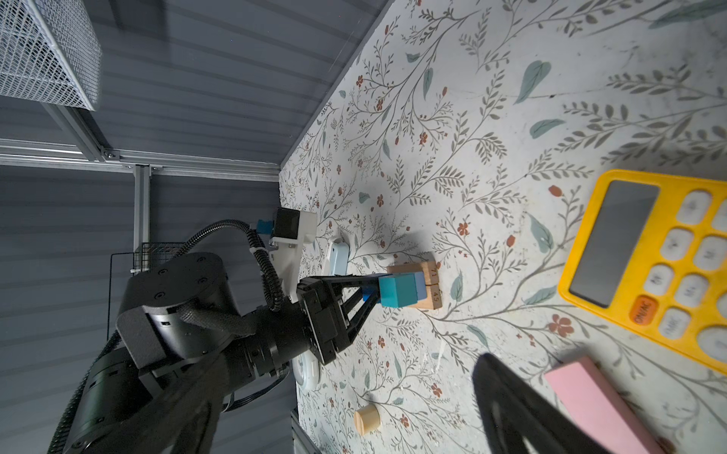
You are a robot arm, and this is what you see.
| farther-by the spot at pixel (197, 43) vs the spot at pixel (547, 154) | 0.213 m. |
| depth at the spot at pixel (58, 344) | 0.567 m. |
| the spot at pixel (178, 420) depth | 0.069 m. |
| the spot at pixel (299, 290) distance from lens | 0.254 m. |
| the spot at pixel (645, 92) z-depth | 0.155 m. |
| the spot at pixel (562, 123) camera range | 0.190 m. |
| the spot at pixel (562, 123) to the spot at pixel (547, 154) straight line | 0.022 m. |
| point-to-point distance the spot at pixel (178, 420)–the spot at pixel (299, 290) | 0.186 m. |
